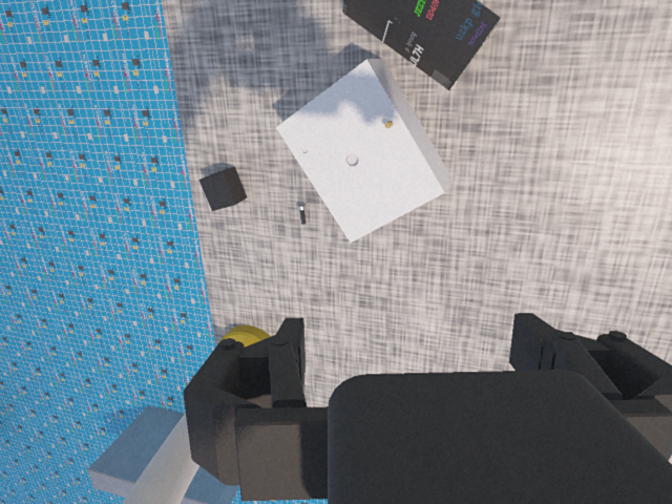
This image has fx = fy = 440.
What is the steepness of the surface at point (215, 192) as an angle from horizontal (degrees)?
0
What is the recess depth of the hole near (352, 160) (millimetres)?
5
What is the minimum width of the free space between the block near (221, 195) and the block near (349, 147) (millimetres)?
101
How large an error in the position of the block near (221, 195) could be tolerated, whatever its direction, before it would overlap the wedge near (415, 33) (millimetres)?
199
